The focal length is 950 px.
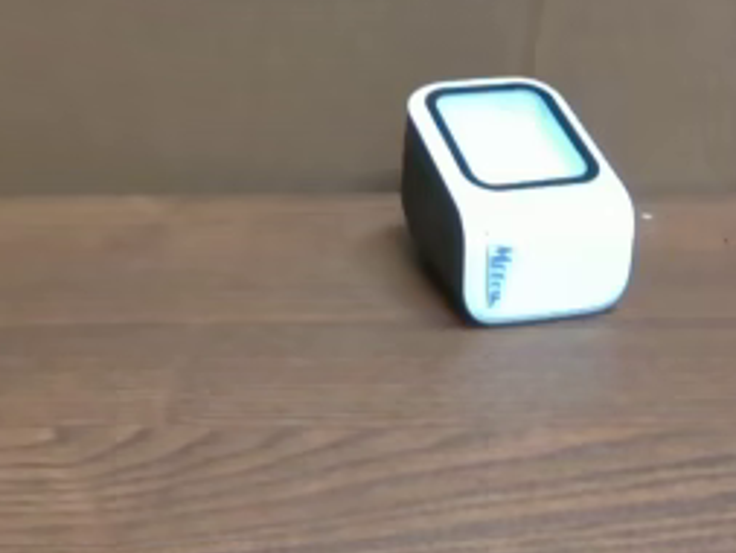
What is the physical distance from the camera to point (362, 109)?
2.021 ft

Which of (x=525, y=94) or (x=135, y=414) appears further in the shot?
(x=525, y=94)

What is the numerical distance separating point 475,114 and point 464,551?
0.249 meters

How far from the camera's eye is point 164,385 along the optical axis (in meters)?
0.420

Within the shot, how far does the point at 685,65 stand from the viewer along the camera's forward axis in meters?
0.620

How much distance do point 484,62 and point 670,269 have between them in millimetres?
168

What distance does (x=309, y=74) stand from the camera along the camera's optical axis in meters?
0.603

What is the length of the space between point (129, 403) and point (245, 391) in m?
0.052

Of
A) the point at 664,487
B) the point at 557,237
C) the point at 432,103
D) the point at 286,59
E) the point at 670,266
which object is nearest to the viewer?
the point at 664,487

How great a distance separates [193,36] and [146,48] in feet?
0.100

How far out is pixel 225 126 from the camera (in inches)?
24.19

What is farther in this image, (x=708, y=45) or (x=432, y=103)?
(x=708, y=45)

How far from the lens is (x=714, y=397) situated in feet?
1.453

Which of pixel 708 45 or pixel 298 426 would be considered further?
pixel 708 45

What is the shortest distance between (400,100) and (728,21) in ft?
0.645

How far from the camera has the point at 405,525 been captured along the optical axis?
353 mm

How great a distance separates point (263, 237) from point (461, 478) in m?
0.234

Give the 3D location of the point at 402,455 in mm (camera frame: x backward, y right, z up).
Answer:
(-389, 13, -73)

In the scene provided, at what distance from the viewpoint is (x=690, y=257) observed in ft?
1.869

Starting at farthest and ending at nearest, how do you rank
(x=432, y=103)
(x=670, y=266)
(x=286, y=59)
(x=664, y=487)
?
(x=286, y=59)
(x=670, y=266)
(x=432, y=103)
(x=664, y=487)

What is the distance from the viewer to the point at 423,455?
1.279 feet

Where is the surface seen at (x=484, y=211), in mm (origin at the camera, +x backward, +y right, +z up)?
(-464, 52, 30)

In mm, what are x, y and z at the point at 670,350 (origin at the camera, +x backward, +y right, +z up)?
(-476, 141, -36)
